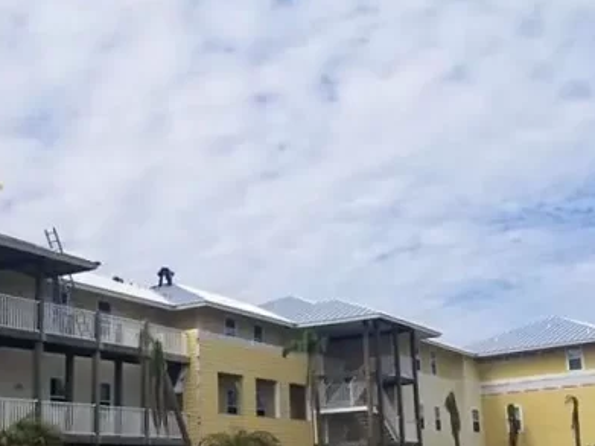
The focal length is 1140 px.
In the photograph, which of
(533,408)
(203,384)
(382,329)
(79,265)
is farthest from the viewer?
(533,408)

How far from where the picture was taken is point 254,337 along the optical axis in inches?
1773

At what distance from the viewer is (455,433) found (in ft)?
167

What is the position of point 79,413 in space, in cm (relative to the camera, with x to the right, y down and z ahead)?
(-624, 545, 3281)

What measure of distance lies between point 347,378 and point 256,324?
485 cm

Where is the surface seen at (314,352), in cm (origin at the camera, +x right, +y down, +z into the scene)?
(68, 525, 4627)

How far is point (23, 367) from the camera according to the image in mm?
34029

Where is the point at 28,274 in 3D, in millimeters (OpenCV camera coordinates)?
(-7964, 1531, 33797)

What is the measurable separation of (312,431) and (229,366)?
262 inches

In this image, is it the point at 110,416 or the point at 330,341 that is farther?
the point at 330,341

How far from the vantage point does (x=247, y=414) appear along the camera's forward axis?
4217cm

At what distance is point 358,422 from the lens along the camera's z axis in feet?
157

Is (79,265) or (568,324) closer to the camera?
(79,265)

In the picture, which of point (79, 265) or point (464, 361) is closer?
point (79, 265)

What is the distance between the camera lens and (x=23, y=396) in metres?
33.6

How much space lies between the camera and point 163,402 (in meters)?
37.4

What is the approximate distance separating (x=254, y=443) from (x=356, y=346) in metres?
27.5

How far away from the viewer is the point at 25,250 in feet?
101

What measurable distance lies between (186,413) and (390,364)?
43.6ft

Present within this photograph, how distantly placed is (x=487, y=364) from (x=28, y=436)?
145 feet

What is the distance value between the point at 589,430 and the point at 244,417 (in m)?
21.6

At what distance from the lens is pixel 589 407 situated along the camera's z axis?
5613 centimetres

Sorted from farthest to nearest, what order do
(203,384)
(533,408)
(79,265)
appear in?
(533,408) > (203,384) > (79,265)
